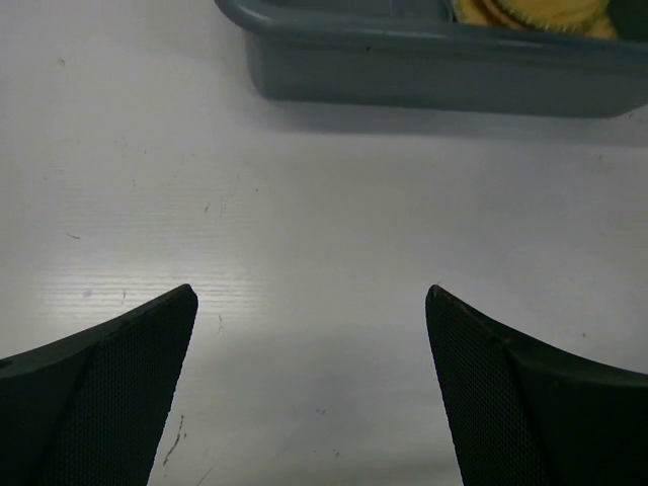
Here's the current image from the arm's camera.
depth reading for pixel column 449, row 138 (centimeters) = 43.3
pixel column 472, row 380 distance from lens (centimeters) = 10.0
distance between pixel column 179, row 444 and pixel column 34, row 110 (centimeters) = 32.0
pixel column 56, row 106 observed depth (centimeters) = 35.8
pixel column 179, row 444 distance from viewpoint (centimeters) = 32.5
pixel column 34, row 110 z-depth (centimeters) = 35.4
